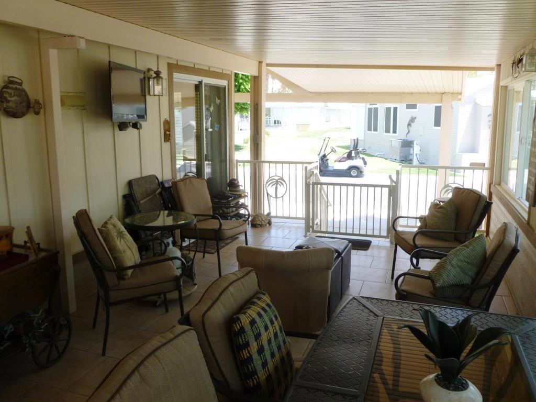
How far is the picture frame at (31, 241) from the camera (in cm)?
281.4
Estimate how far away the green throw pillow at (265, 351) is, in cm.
190.9
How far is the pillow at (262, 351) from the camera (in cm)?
190.9
